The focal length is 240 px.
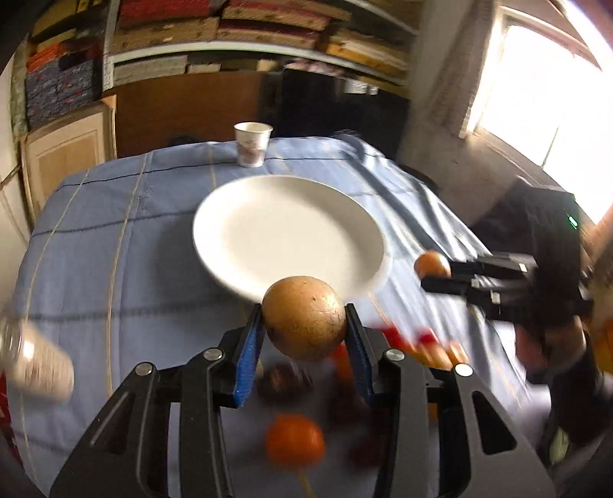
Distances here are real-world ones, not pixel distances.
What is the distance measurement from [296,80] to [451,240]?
1099mm

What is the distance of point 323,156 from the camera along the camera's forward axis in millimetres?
581

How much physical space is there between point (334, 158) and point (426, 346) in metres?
0.52

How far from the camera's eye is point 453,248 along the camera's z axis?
15.98 inches

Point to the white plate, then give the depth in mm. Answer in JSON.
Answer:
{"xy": [287, 230], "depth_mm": 341}

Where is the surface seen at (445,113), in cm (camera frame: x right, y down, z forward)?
(92.7, -91.2, 113.3)

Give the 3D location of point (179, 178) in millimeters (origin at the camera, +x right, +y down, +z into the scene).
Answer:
(-240, -145, 398)

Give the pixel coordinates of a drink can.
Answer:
(34,364)

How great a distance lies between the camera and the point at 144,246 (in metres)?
0.27

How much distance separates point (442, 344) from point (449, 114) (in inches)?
59.76

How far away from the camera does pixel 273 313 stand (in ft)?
0.35

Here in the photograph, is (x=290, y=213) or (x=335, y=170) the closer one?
(x=290, y=213)

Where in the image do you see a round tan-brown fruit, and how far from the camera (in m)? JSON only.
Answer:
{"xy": [304, 318], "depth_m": 0.104}

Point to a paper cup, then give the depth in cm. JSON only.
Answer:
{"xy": [251, 144], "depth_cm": 42.9}

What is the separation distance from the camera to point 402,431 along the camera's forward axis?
0.140 ft

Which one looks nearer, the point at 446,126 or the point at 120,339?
the point at 120,339

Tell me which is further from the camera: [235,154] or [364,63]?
[364,63]

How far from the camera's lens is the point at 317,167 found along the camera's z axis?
52.5 cm

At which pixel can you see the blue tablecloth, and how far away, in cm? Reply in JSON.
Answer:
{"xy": [114, 238], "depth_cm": 26.6}

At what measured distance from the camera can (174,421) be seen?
0.14m

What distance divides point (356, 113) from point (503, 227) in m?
1.09

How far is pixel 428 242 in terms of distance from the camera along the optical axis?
396 mm
